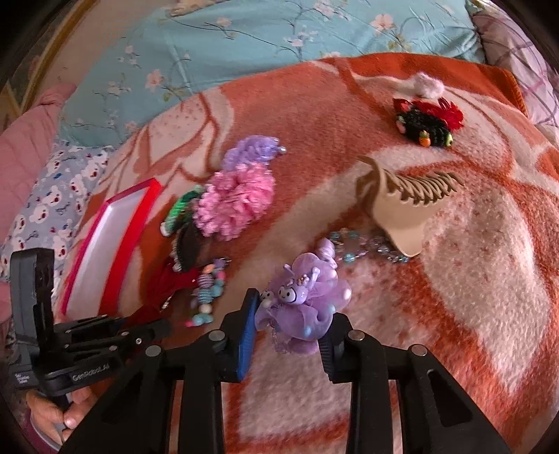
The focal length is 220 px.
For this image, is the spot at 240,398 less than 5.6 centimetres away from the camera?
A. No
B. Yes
A
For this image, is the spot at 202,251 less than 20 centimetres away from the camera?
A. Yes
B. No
B
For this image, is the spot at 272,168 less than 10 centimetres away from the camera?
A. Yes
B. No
B
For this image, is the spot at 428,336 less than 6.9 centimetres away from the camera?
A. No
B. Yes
A
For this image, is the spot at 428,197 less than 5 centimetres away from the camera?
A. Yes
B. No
B
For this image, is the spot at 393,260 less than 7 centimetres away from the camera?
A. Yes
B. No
B
